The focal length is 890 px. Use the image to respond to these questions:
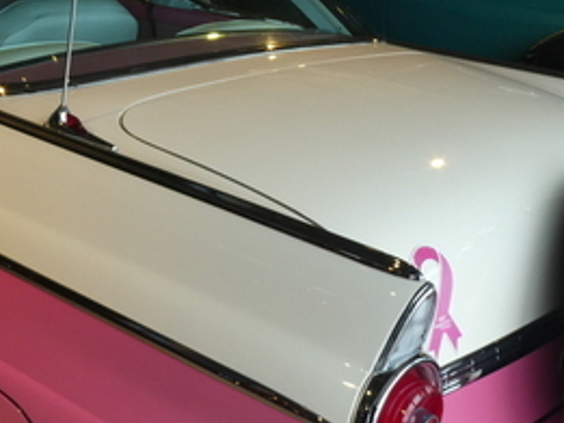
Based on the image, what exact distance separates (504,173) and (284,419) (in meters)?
0.67

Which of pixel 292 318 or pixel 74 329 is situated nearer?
pixel 292 318

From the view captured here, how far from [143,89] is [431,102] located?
25.1 inches

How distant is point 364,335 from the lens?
4.04ft

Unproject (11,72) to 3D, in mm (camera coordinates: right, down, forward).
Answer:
(-638, -331, 2034)

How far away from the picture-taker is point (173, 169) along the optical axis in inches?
62.7

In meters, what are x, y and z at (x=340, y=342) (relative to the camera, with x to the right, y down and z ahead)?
(0.08, 0.18, 1.25)

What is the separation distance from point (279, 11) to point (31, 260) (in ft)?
4.90

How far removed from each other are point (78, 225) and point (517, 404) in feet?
2.81

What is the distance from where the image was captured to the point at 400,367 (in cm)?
124

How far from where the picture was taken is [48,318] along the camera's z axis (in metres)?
1.58

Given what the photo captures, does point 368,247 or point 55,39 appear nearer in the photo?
point 368,247

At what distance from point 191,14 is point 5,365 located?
4.66ft

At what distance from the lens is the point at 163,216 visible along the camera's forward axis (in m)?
1.46

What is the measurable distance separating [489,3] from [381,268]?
12.2 feet

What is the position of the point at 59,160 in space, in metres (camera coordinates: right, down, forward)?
(-0.42, -0.10, 1.63)

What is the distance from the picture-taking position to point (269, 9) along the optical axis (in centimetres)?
285

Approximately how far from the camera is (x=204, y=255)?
4.57 feet

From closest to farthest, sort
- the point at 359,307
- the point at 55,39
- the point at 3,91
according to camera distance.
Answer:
the point at 359,307 < the point at 3,91 < the point at 55,39

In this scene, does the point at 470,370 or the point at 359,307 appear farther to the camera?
the point at 470,370

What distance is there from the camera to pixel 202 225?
55.5 inches

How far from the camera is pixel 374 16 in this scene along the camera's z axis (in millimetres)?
5077

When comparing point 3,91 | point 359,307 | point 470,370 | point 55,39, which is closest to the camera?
point 359,307
